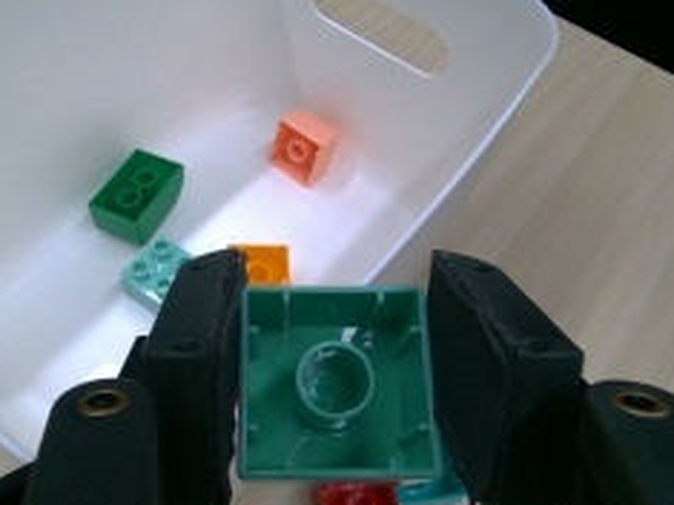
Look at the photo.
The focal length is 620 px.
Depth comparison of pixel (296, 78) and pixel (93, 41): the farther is pixel (296, 78).
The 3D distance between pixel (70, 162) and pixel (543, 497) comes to 29.4cm.
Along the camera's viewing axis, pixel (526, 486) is 8.0cm out.
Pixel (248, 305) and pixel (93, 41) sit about 23.8cm from each other.
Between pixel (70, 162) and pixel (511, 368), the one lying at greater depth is pixel (70, 162).
